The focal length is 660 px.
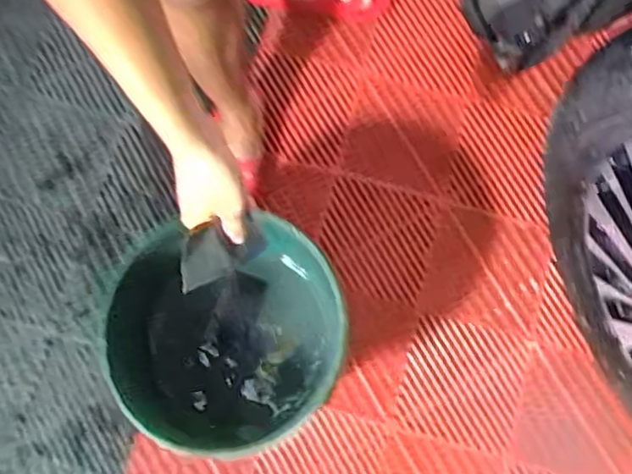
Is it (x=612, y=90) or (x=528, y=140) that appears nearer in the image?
(x=612, y=90)

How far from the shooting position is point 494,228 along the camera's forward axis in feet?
3.838

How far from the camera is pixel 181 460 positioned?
1.091 m

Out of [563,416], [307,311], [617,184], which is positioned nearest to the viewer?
[617,184]

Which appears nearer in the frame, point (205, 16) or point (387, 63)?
point (205, 16)

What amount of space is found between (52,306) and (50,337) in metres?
0.057

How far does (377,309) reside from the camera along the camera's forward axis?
1.145 metres

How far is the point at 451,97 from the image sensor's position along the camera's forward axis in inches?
47.62

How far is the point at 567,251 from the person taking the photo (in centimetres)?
103.7

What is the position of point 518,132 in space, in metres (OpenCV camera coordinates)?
(0.368, -0.190, 1.198)

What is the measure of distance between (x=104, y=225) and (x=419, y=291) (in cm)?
56.2

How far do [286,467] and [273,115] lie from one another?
612 millimetres

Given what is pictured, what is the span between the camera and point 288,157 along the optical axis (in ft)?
3.848

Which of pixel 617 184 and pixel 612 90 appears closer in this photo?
pixel 612 90

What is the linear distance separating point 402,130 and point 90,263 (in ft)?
1.963

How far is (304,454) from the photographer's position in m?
1.094

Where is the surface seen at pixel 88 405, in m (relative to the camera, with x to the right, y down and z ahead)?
(-0.388, 0.288, 1.122)

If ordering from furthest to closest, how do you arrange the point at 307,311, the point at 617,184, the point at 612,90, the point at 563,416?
the point at 563,416 > the point at 307,311 > the point at 617,184 > the point at 612,90

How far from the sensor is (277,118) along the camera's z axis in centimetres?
119.1

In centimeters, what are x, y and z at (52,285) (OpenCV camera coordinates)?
(-44.8, 8.3, 111.7)

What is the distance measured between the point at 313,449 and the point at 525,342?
0.406 metres

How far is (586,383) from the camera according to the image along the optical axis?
111.9 centimetres

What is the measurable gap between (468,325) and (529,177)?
0.289m
